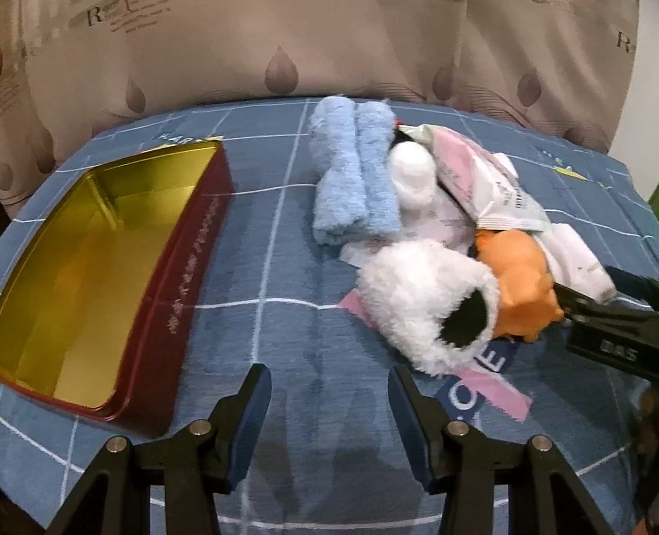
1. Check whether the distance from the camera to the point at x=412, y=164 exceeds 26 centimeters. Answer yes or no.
no
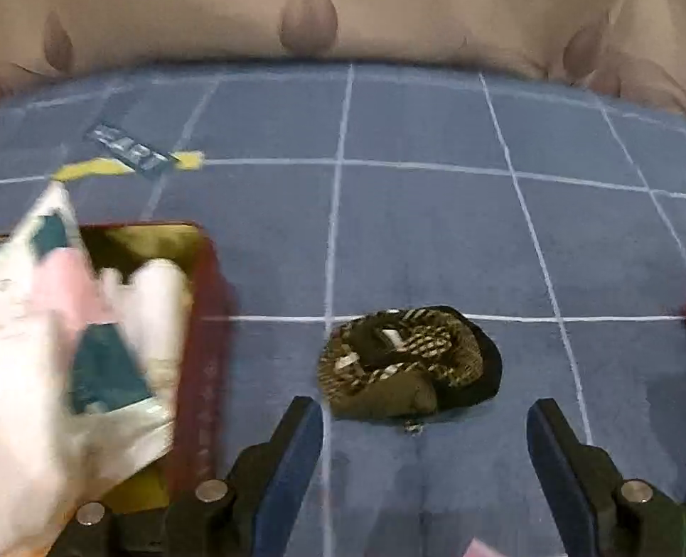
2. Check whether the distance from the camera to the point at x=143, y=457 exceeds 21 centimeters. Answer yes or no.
no
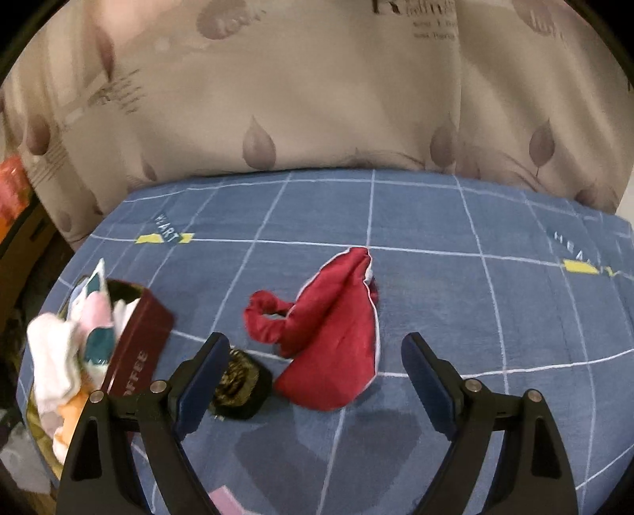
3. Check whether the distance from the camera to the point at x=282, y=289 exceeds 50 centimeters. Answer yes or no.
no
